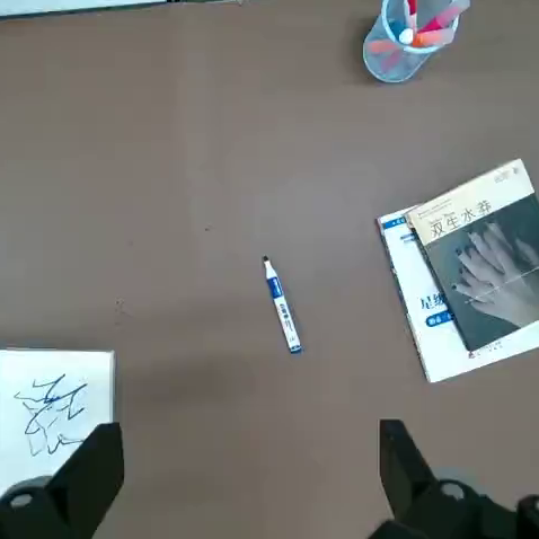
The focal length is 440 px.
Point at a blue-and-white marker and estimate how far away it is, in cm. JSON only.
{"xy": [273, 280], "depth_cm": 58.4}
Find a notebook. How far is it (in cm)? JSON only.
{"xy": [5, 414], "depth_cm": 58.1}
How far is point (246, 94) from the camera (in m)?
0.59
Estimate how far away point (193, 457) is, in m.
0.60
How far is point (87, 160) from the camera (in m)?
0.58
